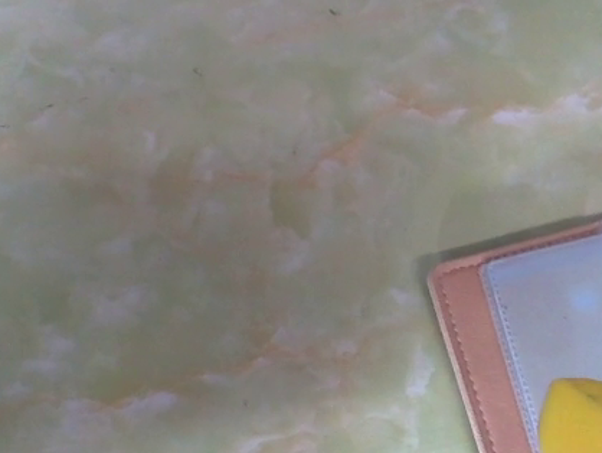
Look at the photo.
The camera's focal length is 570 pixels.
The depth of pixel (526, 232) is 194 mm.
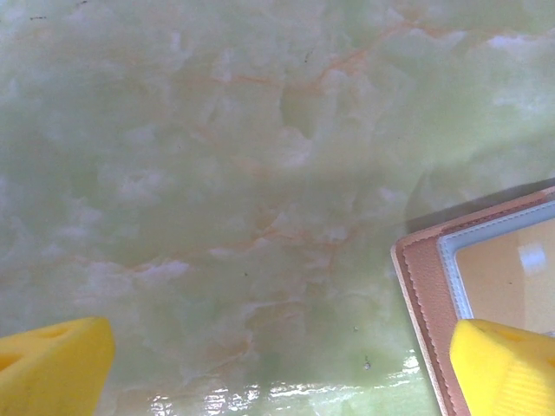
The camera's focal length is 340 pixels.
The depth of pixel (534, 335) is 77 mm.
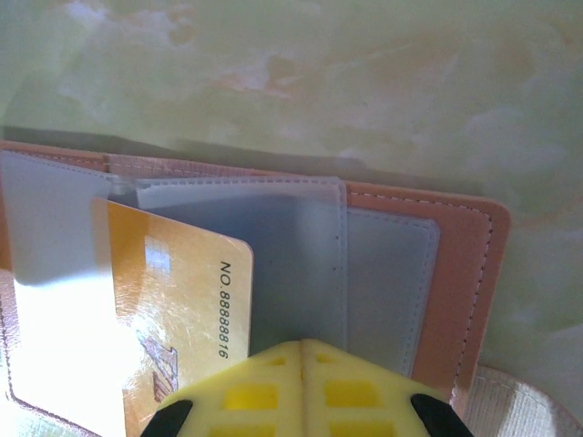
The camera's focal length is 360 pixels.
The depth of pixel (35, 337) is 128 mm.
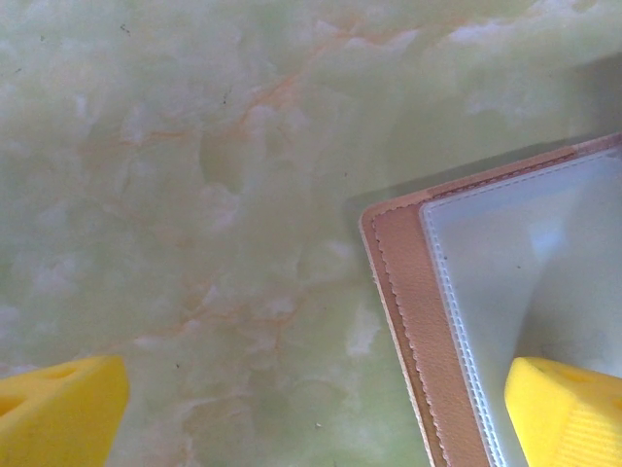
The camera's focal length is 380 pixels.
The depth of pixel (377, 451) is 104 mm.
